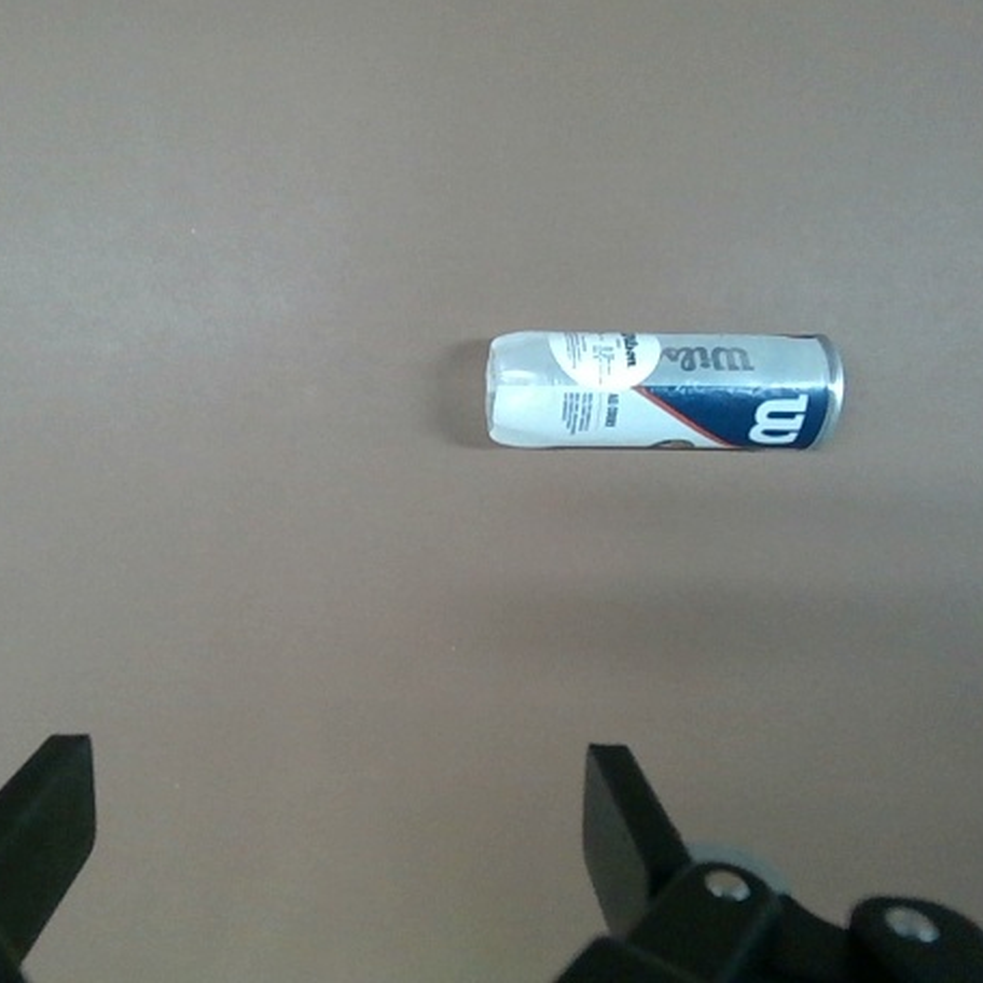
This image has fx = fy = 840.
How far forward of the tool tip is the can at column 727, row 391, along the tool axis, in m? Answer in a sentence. Only counting the approach direction, the can at column 727, row 391 is forward of the fingertip plane by 0.354 m.
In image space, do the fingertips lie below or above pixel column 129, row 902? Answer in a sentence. The fingertips appear above pixel column 129, row 902 in the frame.
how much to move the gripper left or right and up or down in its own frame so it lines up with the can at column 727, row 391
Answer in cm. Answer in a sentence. Aligning the claw with the can at column 727, row 391 in gripper coordinates takes 21.4 cm right and 8.3 cm up.
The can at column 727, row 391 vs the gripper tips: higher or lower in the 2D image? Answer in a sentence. The can at column 727, row 391 is higher in the 2D image.
